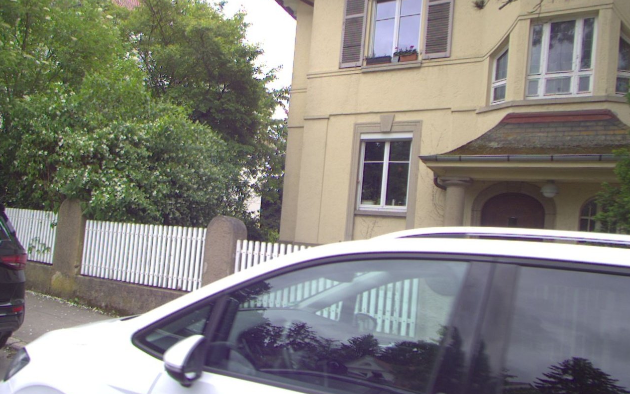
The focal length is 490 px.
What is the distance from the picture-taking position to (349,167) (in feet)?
39.6

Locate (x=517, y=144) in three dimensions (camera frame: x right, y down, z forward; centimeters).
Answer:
(369, -91, 960)

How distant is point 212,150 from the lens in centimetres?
893

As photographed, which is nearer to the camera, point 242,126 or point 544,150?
point 544,150

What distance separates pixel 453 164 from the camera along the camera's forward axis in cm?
947

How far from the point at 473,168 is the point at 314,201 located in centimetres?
408

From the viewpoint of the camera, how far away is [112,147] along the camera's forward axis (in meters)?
7.85

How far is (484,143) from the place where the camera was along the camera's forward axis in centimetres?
987

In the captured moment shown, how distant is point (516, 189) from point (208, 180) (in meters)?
5.94

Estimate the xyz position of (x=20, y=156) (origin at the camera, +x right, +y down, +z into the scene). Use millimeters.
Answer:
(-5225, -703, 8269)

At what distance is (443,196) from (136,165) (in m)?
6.64

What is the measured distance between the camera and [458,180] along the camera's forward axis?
9.63 metres

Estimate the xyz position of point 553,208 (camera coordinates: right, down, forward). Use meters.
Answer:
(4.44, 0.23, 9.80)

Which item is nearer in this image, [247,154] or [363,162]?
[363,162]

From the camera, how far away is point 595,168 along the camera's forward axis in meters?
8.80

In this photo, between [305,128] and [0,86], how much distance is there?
22.8 ft

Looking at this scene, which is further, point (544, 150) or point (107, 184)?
point (544, 150)

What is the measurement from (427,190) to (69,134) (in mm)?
7428

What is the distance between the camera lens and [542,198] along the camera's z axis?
9882mm

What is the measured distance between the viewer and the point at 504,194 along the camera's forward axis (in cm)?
1031

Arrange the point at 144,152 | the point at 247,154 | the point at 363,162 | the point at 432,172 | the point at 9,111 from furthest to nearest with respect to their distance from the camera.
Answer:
1. the point at 247,154
2. the point at 363,162
3. the point at 432,172
4. the point at 9,111
5. the point at 144,152

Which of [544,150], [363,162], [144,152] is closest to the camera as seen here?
[144,152]

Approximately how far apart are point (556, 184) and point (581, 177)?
15.8 inches
